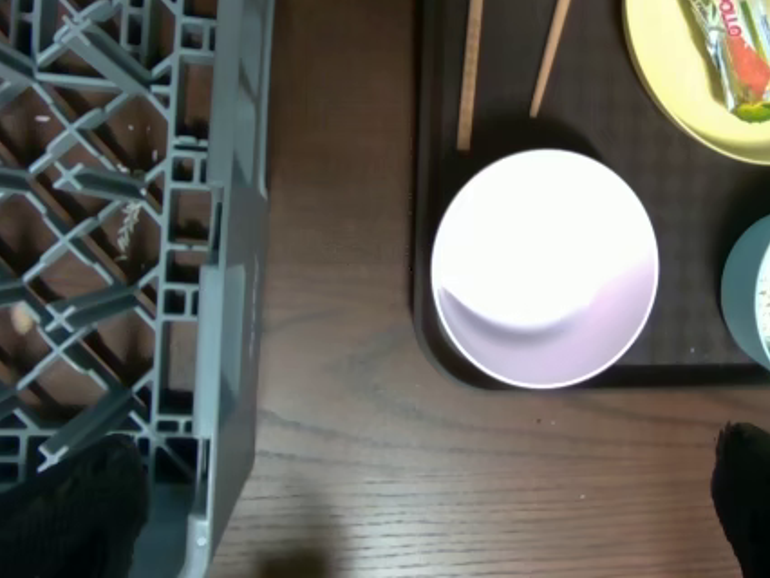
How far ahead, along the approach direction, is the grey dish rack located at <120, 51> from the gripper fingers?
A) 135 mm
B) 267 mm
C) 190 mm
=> C
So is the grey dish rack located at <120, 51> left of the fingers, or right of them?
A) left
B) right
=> A
